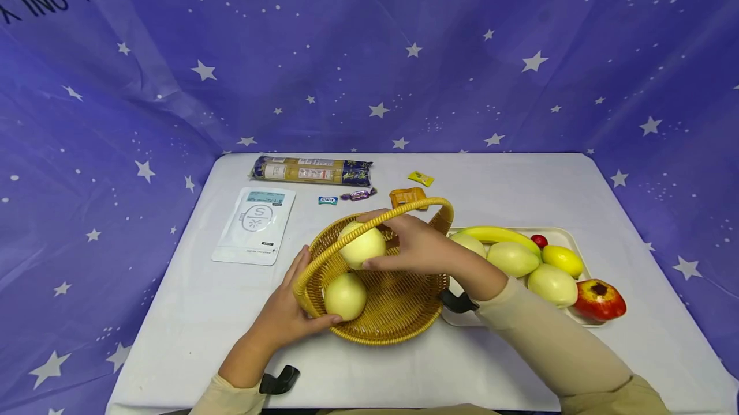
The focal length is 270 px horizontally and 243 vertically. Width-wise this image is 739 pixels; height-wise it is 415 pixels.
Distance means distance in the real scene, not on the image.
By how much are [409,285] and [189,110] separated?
23.87 inches

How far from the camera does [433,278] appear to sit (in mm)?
527

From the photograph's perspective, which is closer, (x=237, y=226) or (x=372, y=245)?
(x=372, y=245)

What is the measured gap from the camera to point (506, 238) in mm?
539

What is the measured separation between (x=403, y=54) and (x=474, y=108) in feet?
0.736

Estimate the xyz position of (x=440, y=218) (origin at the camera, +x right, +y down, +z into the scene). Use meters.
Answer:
(0.107, 0.018, 0.413)

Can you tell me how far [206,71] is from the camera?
0.508m

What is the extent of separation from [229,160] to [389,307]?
0.567 m

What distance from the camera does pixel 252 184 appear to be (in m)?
0.652

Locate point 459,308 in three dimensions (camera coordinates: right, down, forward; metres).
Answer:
(0.130, 0.164, 0.398)

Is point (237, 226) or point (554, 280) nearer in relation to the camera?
point (554, 280)

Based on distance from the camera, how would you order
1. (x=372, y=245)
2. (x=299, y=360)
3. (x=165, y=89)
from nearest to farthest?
(x=372, y=245) → (x=299, y=360) → (x=165, y=89)

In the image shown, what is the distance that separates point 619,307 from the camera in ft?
1.465

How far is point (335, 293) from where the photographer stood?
44.5cm

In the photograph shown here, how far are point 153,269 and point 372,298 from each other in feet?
1.401

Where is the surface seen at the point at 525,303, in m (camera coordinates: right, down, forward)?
(0.182, 0.125, 0.320)

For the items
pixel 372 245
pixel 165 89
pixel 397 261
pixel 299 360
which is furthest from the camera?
pixel 165 89

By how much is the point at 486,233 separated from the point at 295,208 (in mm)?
419

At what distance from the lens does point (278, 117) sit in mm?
629

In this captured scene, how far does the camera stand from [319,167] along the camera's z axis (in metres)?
0.662

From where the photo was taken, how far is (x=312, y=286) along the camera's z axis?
0.481 m

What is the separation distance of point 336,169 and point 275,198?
0.162m
